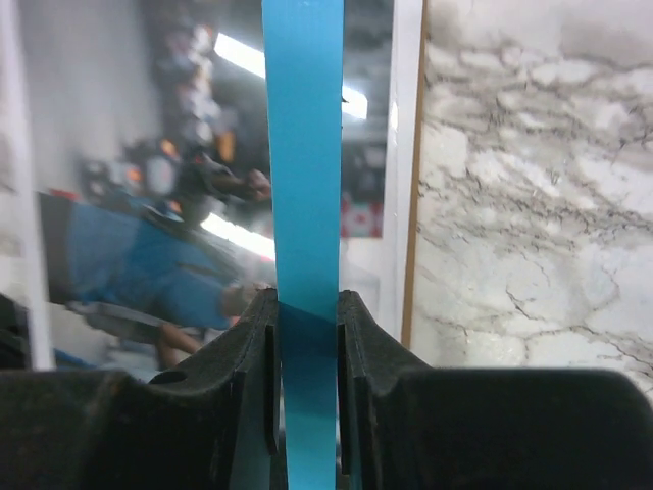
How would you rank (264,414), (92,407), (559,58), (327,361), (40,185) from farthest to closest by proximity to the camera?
(40,185) > (559,58) > (327,361) > (264,414) > (92,407)

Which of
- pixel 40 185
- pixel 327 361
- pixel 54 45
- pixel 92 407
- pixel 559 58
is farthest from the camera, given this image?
pixel 40 185

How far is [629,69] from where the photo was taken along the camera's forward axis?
9.18 inches

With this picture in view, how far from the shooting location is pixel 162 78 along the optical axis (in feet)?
0.896

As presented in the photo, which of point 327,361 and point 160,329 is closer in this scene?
point 327,361

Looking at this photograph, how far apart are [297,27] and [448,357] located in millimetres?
245

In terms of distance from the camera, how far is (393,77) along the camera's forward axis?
0.817ft

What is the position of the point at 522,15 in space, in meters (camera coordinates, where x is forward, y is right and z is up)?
(0.236, 0.116, 0.138)

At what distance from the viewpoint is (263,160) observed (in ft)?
0.890

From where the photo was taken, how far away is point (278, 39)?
0.098m

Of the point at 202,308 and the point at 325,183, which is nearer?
the point at 325,183

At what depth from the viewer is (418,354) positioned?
285mm

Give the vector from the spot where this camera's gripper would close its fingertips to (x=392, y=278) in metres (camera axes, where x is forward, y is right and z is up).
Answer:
(0.124, 0.049, -0.001)

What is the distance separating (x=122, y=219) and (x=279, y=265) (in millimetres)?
222

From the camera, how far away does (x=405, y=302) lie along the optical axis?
276mm

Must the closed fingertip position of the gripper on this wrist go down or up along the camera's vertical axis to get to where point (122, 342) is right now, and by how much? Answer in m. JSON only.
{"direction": "down", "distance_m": 0.056}

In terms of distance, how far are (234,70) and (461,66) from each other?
0.480ft

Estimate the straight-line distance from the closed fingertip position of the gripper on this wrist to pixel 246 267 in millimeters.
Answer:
148

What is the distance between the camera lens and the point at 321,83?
10.3cm

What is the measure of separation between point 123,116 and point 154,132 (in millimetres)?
26

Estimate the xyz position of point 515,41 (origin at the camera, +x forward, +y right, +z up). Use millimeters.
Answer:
(239, 113, 124)

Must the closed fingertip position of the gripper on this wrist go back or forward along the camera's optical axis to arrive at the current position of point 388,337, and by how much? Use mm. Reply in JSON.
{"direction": "back", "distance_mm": 52}

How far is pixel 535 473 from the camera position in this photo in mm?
29

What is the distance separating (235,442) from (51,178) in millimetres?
315

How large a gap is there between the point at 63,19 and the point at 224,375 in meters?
0.321

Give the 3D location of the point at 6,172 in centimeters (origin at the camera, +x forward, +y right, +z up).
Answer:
(30.7, -25.0, 5.8)

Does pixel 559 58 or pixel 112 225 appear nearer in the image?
pixel 559 58
